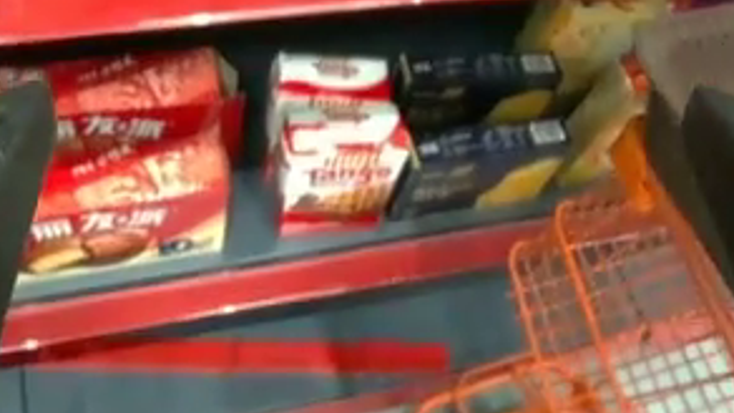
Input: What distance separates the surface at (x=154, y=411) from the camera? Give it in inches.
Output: About 39 inches.
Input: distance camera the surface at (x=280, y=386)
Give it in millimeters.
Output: Close to 1050 millimeters.
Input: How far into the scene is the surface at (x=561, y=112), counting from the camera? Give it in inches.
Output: Depth: 32 inches.
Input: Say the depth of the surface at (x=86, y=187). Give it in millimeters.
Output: The surface at (x=86, y=187) sits about 610 millimeters away.
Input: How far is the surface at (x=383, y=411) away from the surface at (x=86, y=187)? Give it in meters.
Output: It comes to 0.64 meters.
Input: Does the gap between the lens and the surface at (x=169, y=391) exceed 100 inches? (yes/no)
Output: No.
